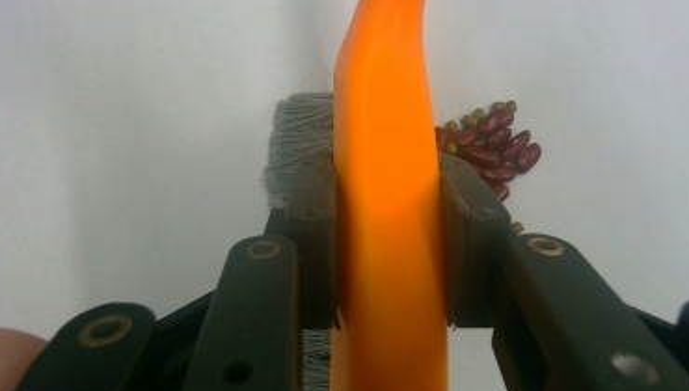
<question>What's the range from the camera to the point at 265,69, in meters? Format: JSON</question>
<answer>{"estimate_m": 0.158}</answer>
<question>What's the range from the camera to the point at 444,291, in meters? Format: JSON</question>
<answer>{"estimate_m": 0.085}</answer>
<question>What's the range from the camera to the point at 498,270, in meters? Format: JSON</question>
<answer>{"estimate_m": 0.076}</answer>
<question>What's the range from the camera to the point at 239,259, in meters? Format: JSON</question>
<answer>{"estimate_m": 0.070}</answer>
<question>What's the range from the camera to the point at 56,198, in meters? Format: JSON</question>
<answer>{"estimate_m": 0.143}</answer>
